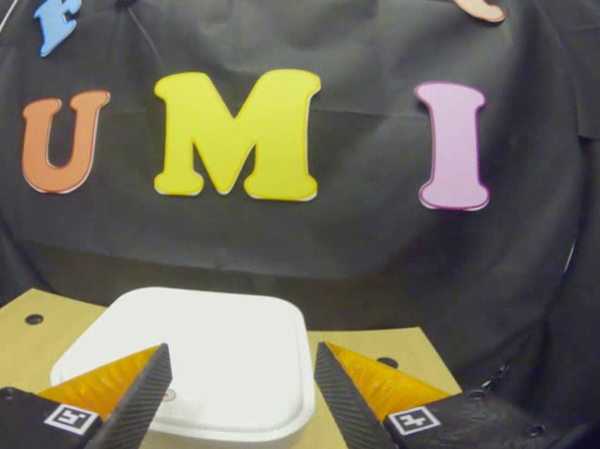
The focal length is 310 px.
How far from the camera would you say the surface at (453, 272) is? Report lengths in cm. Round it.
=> 62 cm or so.
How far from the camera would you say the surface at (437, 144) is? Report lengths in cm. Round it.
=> 54 cm or so.
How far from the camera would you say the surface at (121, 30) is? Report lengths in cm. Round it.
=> 50 cm or so.
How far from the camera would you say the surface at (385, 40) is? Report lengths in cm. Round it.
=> 52 cm or so.
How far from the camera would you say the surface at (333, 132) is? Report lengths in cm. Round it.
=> 57 cm or so.
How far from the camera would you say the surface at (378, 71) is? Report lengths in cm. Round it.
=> 54 cm or so.
